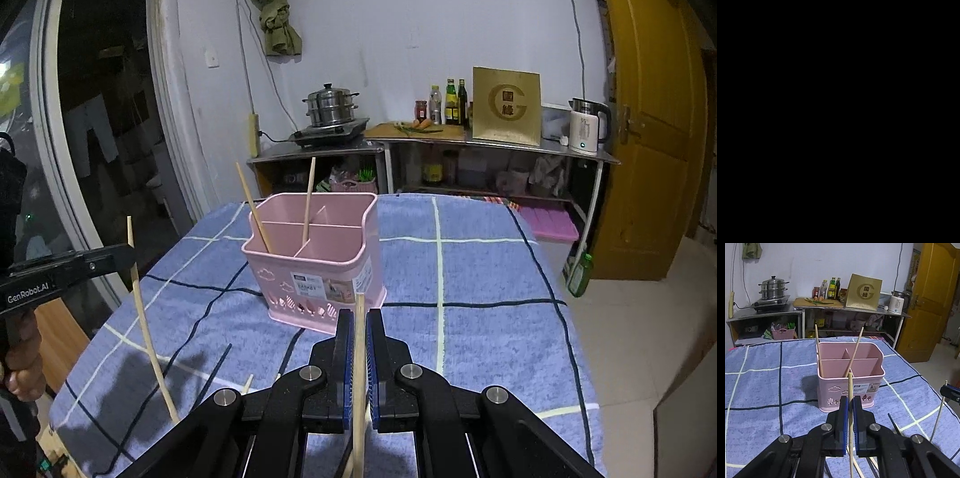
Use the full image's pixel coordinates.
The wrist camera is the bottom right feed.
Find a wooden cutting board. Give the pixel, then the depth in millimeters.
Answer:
(803, 303), 1099 millimeters

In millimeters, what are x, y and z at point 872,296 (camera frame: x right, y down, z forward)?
(266, -588, 1134)

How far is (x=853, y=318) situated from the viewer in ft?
5.344

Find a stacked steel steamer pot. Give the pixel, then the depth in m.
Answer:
(773, 289), 1.012 m

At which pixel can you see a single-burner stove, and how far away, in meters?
[771,303], 0.989 meters

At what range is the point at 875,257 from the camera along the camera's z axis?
127.1cm

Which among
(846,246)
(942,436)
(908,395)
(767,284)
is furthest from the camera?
(846,246)

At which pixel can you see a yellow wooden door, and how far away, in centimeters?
(927, 297), 129.9 centimeters

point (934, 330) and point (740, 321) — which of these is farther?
point (934, 330)

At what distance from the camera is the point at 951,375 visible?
1.762m

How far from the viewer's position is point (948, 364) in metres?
2.046

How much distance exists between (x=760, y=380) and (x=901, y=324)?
1.413 meters

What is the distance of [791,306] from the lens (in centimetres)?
115.4

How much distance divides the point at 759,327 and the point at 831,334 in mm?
850

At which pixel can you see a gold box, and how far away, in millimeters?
(864, 291), 1097 millimeters

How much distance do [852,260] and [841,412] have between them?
167.0 centimetres

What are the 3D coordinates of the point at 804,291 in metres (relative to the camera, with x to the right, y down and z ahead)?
(-0.441, -0.782, 1.374)

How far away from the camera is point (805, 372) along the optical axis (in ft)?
1.411

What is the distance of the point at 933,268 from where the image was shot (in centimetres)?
107.3

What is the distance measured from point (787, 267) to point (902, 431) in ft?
5.457

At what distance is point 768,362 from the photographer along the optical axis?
447 mm

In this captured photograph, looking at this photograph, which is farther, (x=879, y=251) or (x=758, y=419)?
(x=879, y=251)

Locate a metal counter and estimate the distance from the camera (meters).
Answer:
[763,314], 0.966 meters
